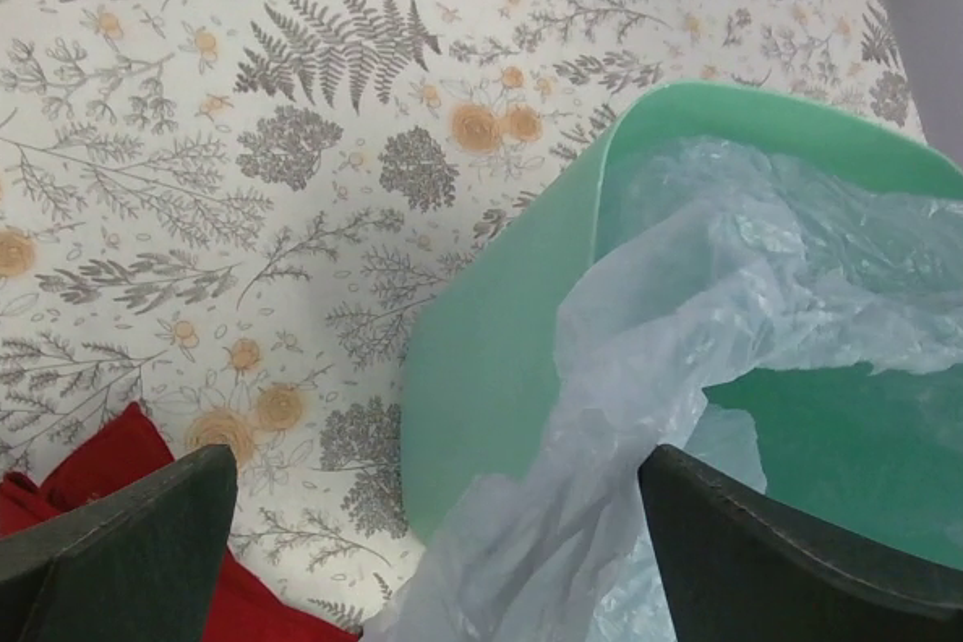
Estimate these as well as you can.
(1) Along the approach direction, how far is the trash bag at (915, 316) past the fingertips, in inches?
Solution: About 2.2 inches
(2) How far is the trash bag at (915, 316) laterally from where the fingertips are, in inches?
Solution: 5.3 inches to the right
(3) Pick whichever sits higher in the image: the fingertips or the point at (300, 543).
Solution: The fingertips
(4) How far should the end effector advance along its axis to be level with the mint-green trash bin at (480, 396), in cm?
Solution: About 11.2 centimetres
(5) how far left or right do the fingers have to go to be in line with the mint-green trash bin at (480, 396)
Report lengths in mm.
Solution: 15 millimetres to the right
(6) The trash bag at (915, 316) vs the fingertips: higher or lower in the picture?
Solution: Higher
